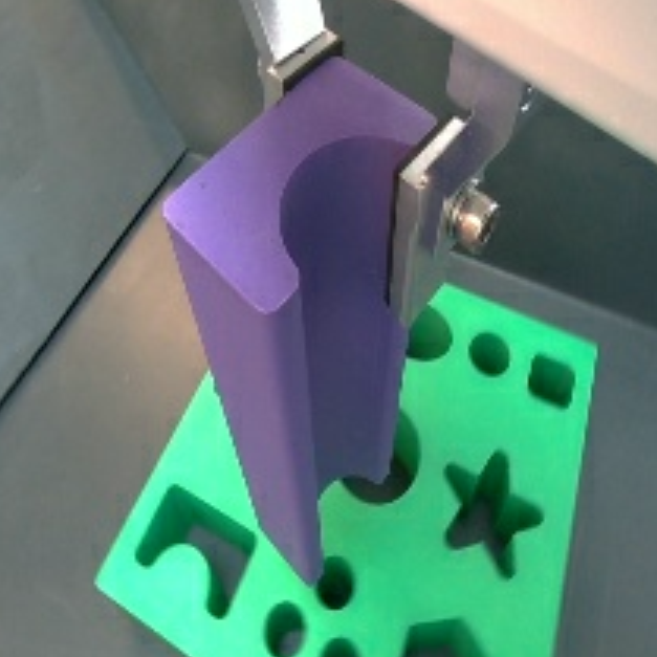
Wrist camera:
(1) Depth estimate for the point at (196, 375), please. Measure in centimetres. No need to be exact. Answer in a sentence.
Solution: From the viewpoint of this photo, the point at (196, 375) is 39 centimetres away.
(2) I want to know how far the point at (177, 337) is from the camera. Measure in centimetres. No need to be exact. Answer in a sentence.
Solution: The point at (177, 337) has a depth from the camera of 40 centimetres.
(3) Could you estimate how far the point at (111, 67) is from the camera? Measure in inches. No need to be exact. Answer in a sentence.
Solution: The distance between the lens and the point at (111, 67) is 19 inches.
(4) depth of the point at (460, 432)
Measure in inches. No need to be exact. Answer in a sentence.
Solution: Relative to the camera, the point at (460, 432) sits at a depth of 12 inches.
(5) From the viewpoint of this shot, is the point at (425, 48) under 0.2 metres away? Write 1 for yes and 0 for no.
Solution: 0
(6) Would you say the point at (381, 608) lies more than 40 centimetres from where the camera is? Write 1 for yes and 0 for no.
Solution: 0
